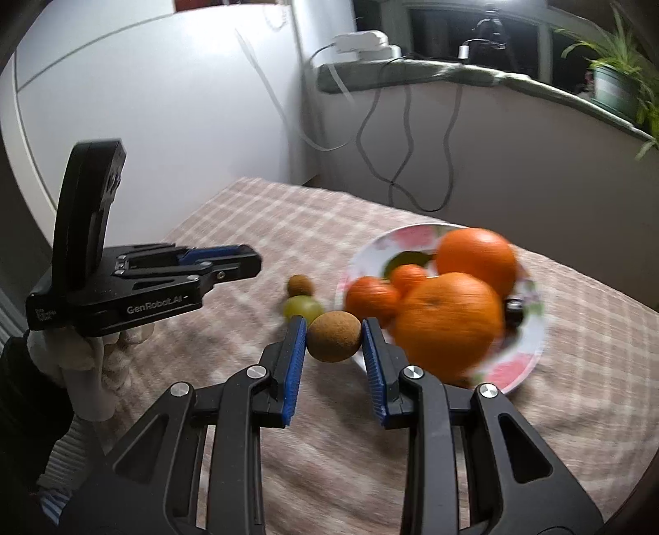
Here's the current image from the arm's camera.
The z-distance from the camera to the spot at x=314, y=381 is 181 mm.
The depth of the green grape near x=303, y=308 is 203 mm.
Measured from the camera, the round brown fruit near x=335, y=336 is 112 mm away.
